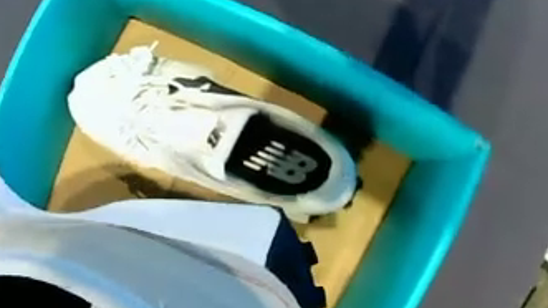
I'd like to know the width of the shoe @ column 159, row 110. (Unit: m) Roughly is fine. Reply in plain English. From the image, the width of the shoe @ column 159, row 110 is estimated at 0.07 m.
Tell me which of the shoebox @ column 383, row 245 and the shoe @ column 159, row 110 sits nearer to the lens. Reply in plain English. For the shoebox @ column 383, row 245 versus the shoe @ column 159, row 110, closer to the camera is the shoe.
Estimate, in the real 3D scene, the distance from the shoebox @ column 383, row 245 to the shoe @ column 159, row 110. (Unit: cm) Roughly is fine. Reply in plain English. In the real scene, the shoebox @ column 383, row 245 and the shoe @ column 159, row 110 are separated by 23 cm, point to point.
